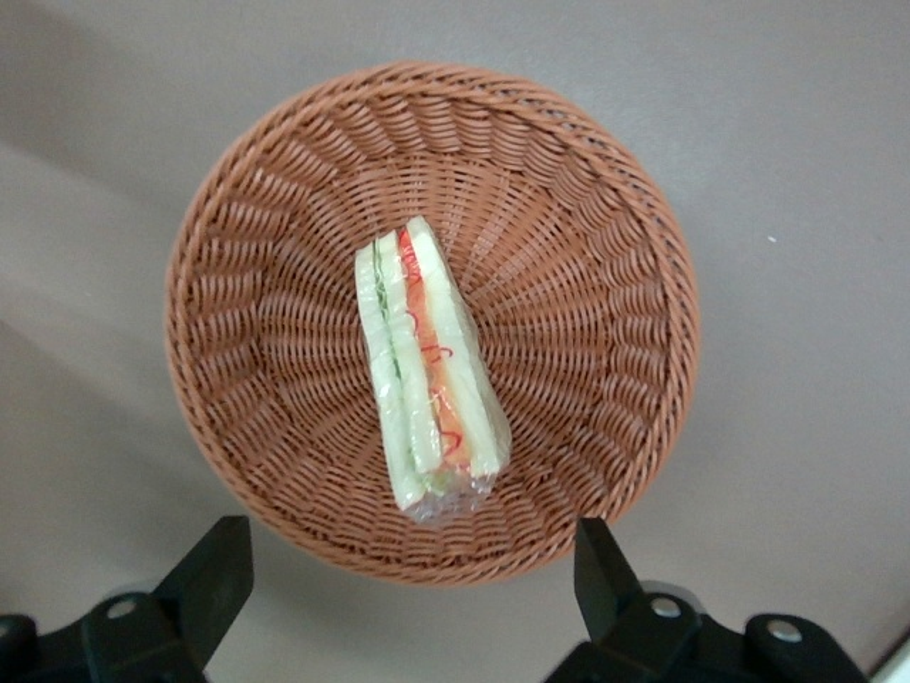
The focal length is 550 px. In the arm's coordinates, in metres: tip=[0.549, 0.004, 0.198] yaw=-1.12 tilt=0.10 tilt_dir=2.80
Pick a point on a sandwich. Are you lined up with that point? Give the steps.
Sandwich: at (428, 373)
Going straight down, the gripper lands at: (443, 423)
Offset right in the image ≈ -0.008 m
Offset up in the image ≈ 0.017 m
Image right, in the arm's axes = (cos(yaw), sin(yaw)) = (cos(-1.12), sin(-1.12)) = (0.436, -0.900)
Image up, in the arm's axes = (-sin(yaw), cos(yaw)) = (0.900, 0.436)
Move = offset right · image right + offset up · image up = -0.008 · (0.436, -0.900) + 0.017 · (0.900, 0.436) = (0.012, 0.015) m
Goal = tip + move = (0.549, 0.004) + (0.012, 0.015) = (0.561, 0.019) m
Length of the move = √(0.012² + 0.015²) = 0.019 m
Lined up (within 0.02 m)? 0.019 < 0.02, so yes
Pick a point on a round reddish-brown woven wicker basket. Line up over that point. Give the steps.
Round reddish-brown woven wicker basket: at (270, 201)
Going straight down, the gripper lands at: (443, 423)
Offset right in the image ≈ -0.105 m
Offset up in the image ≈ 0.098 m
Image right, in the arm's axes = (cos(yaw), sin(yaw)) = (cos(-1.12), sin(-1.12)) = (0.436, -0.900)
Image up, in the arm's axes = (-sin(yaw), cos(yaw)) = (0.900, 0.436)
Move = offset right · image right + offset up · image up = -0.105 · (0.436, -0.900) + 0.098 · (0.900, 0.436) = (0.042, 0.137) m
Goal = tip + move = (0.549, 0.004) + (0.042, 0.137) = (0.591, 0.141) m
Length of the move = √(0.042² + 0.137²) = 0.143 m
Lined up to begin with (within 0.02 m)? 0.143 ≥ 0.02, so no
